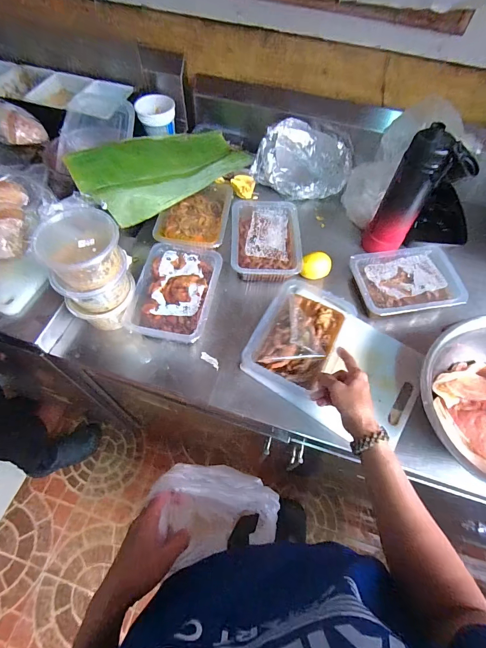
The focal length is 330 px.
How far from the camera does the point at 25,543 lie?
105.9 centimetres

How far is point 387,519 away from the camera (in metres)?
0.380

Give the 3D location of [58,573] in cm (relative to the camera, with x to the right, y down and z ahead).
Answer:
(-60.4, 81.8, 106.6)

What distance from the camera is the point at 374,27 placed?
619mm

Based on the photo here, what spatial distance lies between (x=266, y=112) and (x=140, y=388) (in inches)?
27.90

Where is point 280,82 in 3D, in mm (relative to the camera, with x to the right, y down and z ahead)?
(82, -537, 734)

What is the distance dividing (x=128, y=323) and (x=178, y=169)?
37.9cm

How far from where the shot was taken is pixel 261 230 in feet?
2.211

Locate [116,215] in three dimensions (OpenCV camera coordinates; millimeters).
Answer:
(-255, -218, 661)

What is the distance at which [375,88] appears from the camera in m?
0.689

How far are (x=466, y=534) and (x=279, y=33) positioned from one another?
1.598 m

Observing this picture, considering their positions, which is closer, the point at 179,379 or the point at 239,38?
the point at 179,379

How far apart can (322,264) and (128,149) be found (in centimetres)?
46.3

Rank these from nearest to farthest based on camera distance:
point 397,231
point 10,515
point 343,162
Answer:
point 397,231, point 343,162, point 10,515

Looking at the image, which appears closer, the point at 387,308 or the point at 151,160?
the point at 387,308

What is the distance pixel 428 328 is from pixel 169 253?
0.528 meters

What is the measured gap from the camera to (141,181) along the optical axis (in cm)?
66.5

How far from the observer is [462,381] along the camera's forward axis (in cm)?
52.0

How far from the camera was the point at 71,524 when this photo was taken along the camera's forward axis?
1.111 metres

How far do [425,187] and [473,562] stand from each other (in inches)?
51.47

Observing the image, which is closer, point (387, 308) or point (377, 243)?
point (387, 308)

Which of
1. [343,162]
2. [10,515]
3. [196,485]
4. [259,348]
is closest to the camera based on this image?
[196,485]

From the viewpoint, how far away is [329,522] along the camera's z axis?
114.6cm
